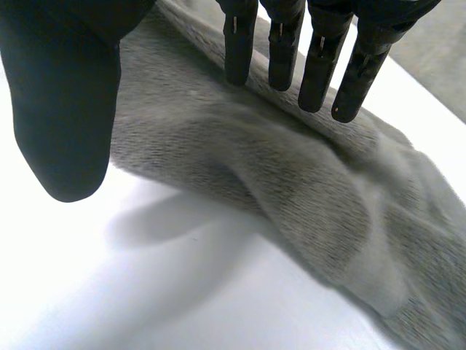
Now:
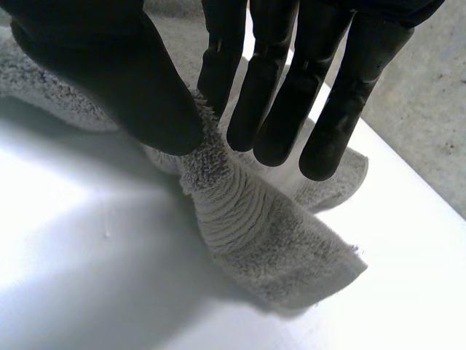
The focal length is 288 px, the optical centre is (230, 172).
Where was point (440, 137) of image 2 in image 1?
out of view
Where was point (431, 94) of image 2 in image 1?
out of view
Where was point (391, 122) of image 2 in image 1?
[465, 94]
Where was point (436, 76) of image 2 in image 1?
out of view
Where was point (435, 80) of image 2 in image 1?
out of view
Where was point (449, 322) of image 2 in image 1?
out of view
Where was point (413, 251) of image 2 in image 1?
out of view
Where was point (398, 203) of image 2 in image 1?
out of view
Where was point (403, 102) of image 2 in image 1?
out of view
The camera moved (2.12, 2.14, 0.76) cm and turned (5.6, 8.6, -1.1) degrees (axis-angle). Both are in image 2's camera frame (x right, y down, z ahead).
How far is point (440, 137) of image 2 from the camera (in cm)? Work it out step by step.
Match in image 1: out of view, so can't triangulate
Estimated depth ≈ 55.2 cm
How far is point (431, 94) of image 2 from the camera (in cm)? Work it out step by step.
Match in image 1: out of view, so can't triangulate
Estimated depth ≈ 55.2 cm
